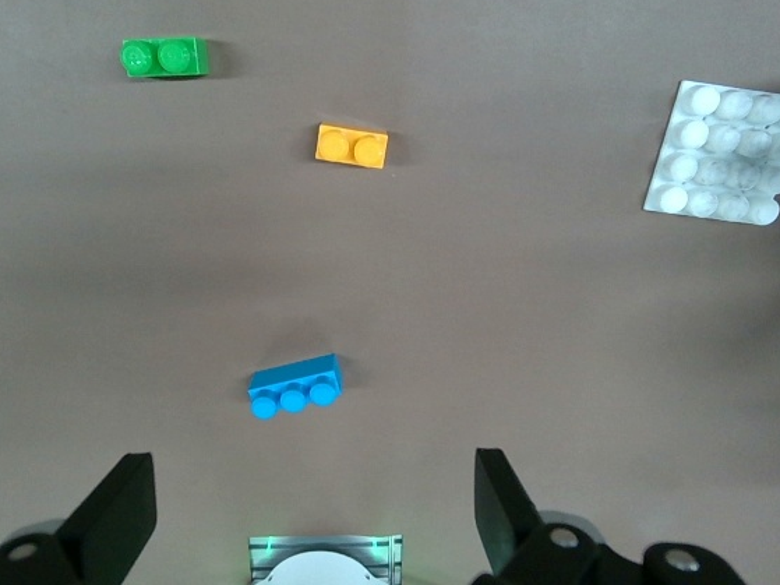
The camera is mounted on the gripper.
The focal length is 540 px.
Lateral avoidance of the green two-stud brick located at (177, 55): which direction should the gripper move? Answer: Right
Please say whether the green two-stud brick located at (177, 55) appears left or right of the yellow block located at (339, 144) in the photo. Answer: Left
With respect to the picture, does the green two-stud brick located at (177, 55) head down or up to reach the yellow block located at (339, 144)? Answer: Down
